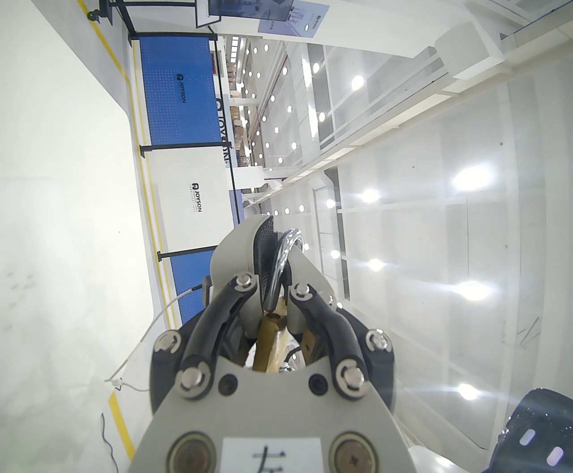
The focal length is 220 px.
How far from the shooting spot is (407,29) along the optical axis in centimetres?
277.2

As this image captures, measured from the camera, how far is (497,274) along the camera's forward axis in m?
4.44

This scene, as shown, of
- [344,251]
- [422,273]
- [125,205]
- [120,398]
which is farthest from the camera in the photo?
[344,251]

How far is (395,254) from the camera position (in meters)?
7.07

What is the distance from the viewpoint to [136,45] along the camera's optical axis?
7.797ft

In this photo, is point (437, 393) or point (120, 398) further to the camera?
point (437, 393)

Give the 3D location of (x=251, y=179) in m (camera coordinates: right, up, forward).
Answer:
(-1.476, 3.092, 11.653)

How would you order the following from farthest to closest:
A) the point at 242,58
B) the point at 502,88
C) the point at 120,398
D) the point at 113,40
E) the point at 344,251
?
the point at 242,58, the point at 344,251, the point at 502,88, the point at 113,40, the point at 120,398

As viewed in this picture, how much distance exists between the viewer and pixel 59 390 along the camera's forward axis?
233mm

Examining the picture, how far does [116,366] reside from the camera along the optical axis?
0.38 meters

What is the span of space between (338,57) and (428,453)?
10.10 m

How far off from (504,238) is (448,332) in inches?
121.55

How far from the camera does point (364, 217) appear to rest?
8.09m

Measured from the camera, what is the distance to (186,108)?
2627mm

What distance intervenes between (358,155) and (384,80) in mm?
2357

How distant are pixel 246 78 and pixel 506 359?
1739.4 cm

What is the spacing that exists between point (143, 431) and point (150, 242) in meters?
1.89

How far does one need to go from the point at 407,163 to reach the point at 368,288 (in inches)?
191.60

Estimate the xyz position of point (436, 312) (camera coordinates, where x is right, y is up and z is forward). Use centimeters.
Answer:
(460.0, -222.3, 604.2)

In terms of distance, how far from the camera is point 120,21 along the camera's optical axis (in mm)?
2013

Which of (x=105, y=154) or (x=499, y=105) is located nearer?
(x=105, y=154)

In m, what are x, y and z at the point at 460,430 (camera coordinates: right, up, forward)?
(5.409, -5.744, 5.643)

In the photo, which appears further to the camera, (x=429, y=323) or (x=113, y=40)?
(x=429, y=323)
